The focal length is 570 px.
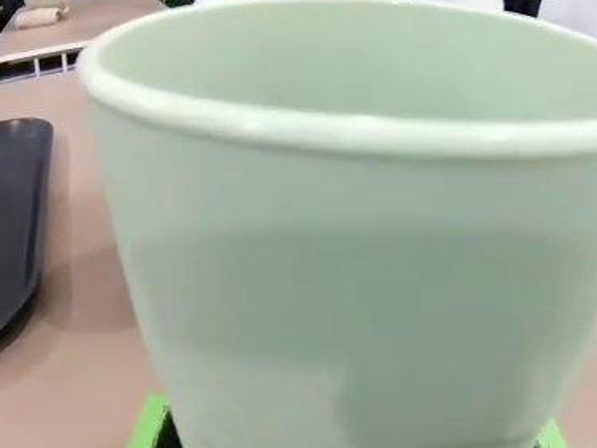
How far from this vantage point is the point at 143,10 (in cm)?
185.0

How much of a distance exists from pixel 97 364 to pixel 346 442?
0.663 feet

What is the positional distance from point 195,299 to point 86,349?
0.215 meters

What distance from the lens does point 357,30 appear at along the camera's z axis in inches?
4.49

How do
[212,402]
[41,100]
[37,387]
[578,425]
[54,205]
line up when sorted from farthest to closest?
[41,100]
[54,205]
[37,387]
[578,425]
[212,402]

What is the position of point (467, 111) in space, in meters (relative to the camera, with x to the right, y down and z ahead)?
(0.034, -0.023, 0.112)

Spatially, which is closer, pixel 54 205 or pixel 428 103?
pixel 428 103

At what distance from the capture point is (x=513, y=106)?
4.07 inches

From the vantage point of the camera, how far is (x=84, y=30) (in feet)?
5.114

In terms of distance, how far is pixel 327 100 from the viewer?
0.396 feet

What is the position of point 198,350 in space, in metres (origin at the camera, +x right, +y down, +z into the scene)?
(-0.012, 0.015, 0.067)

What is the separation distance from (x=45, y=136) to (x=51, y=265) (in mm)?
206

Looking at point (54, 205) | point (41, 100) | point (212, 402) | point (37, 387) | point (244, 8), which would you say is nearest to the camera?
point (212, 402)

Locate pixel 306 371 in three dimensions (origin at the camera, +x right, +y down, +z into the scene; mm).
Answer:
(1, 16, 62)

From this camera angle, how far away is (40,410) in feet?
0.712

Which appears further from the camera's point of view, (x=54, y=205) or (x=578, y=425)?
(x=54, y=205)

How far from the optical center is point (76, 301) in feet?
0.927

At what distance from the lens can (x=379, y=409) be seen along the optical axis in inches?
2.54

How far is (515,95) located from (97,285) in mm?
249

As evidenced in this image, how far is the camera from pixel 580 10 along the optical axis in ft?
8.453

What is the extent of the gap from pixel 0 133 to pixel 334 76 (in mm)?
479

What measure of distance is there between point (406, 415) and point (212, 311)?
2.6cm
